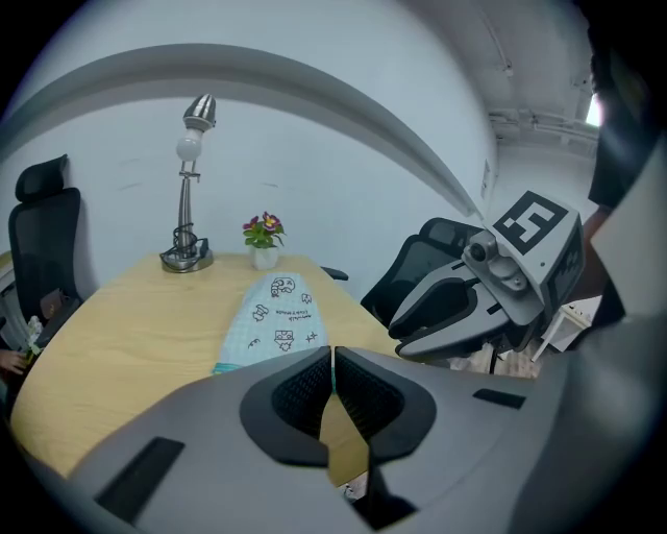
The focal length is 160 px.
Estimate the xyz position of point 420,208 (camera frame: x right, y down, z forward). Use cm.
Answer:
(75.0, -51.0, 118.5)

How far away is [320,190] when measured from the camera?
2.423 feet

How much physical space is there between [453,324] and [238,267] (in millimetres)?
474

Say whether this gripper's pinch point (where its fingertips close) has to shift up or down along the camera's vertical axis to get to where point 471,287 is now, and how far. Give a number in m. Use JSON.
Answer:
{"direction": "up", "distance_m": 0.035}

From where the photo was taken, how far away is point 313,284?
40.3cm

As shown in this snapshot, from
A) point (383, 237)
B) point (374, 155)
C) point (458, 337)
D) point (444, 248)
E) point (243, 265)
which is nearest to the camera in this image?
point (458, 337)

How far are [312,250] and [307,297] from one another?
0.623 m

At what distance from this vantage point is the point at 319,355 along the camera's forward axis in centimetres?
9.3

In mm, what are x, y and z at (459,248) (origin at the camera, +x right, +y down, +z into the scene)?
(629, -96, 653)

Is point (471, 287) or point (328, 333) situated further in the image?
point (328, 333)

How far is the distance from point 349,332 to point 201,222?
697 millimetres

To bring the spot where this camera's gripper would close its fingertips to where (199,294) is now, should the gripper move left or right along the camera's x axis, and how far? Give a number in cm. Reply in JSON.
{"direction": "left", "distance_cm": 26.9}

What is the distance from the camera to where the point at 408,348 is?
12.6 cm

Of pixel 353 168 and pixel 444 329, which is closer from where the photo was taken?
pixel 444 329

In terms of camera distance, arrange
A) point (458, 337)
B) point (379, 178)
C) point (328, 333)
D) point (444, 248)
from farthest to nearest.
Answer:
point (379, 178) > point (444, 248) > point (328, 333) > point (458, 337)

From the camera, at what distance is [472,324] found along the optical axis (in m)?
0.100

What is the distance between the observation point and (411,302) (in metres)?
0.163

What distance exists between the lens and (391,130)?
2.412ft

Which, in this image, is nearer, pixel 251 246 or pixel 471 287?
pixel 471 287

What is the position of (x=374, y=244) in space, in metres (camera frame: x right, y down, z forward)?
(0.299, -0.165, 1.071)

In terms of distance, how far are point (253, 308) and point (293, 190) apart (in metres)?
0.640

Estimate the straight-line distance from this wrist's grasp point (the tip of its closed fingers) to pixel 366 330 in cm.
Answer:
17.7

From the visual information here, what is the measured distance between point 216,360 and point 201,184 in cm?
66.6

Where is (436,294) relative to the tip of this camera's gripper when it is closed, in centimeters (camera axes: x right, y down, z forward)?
(10.6, -2.4, 4.3)

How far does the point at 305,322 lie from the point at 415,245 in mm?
848

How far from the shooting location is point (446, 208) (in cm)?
142.8

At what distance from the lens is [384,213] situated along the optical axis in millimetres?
1005
